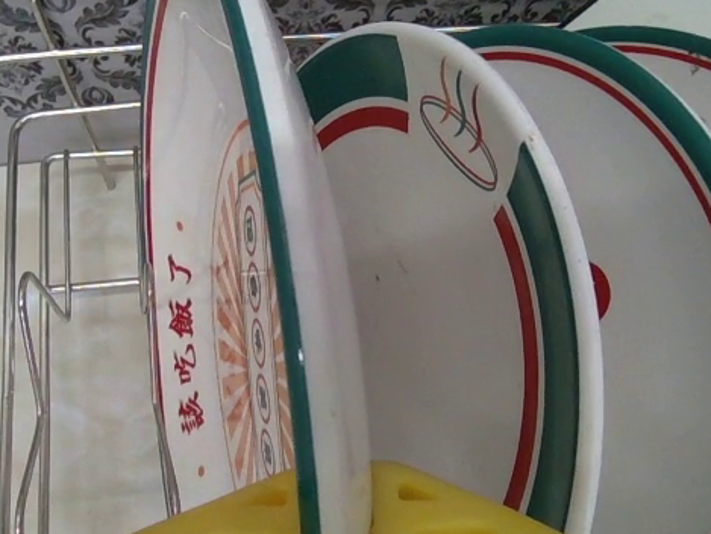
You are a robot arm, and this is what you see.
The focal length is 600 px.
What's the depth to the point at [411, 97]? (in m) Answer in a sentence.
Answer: Along the camera's viewing axis, the point at [411, 97] is 0.146 m out.
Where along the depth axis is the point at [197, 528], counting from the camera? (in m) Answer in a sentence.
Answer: From the viewpoint of this photo, the point at [197, 528] is 0.070 m away.
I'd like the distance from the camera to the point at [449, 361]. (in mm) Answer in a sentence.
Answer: From where the picture was taken, the point at [449, 361] is about 140 mm away.
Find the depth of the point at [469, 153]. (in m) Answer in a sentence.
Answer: Along the camera's viewing axis, the point at [469, 153] is 0.131 m out.
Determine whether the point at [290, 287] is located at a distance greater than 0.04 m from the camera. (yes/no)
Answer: yes
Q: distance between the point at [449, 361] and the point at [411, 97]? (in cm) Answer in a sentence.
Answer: The point at [449, 361] and the point at [411, 97] are 6.4 cm apart.
